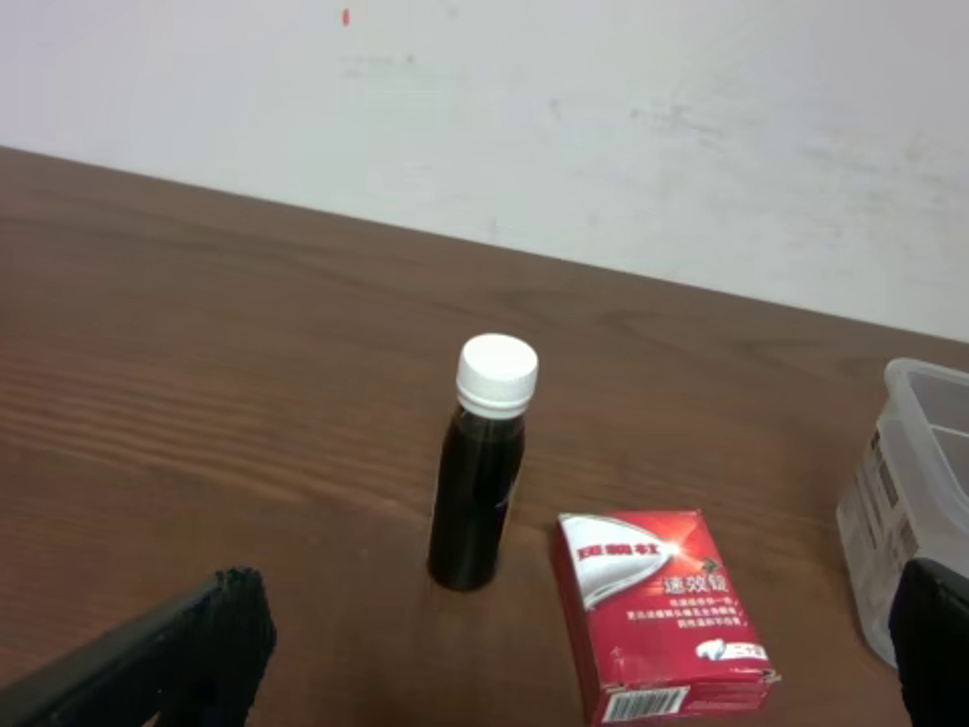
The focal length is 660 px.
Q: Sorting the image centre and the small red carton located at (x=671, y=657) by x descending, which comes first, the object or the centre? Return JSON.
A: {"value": "the object"}
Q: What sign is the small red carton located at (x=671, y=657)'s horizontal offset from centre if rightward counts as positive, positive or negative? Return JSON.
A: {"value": "positive"}
